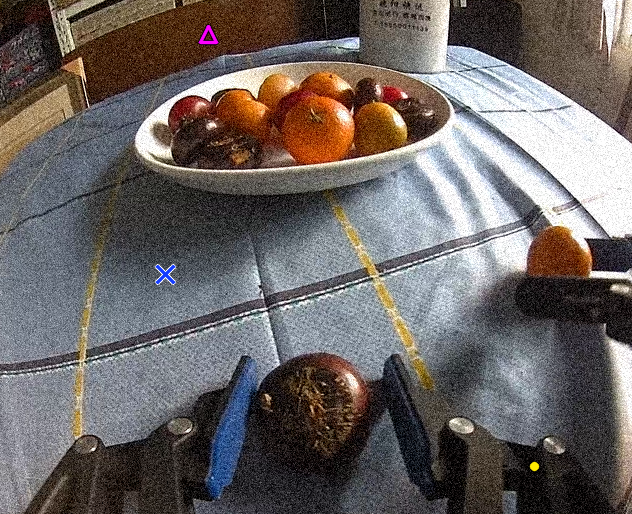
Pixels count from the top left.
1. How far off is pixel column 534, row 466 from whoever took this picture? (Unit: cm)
Around 5.5 cm.
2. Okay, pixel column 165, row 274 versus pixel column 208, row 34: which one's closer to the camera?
Pixel column 165, row 274.
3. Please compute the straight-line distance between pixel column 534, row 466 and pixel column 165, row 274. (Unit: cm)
Around 18.3 cm.
